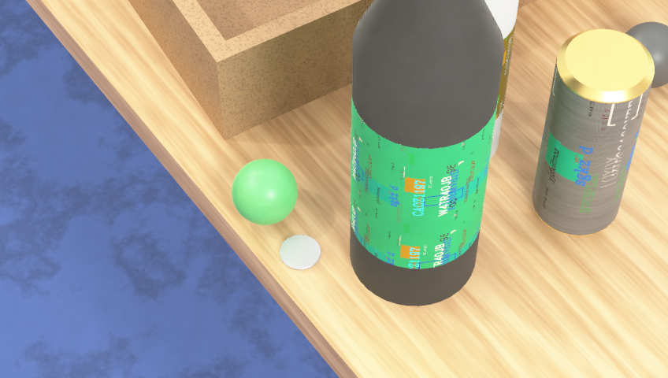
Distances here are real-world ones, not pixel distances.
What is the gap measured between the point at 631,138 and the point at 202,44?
0.260 meters

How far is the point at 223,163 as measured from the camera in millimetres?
928

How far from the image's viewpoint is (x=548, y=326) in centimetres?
85.7

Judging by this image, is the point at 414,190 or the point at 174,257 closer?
the point at 414,190

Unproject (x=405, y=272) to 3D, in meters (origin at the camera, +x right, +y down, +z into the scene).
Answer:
(0.040, 0.048, 0.838)

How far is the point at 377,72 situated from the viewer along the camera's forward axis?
719 millimetres

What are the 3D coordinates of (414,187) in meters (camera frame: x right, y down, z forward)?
(0.042, -0.001, 0.772)

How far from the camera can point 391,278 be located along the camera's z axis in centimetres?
84.7

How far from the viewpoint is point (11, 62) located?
205.2 cm

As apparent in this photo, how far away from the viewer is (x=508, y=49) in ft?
2.791

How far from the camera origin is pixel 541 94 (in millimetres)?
961

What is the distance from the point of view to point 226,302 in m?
1.819

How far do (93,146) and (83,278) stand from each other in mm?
208

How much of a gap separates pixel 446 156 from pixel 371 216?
0.250ft

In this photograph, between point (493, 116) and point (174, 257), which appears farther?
point (174, 257)

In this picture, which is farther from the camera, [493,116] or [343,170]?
[343,170]

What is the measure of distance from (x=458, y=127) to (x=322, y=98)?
236mm
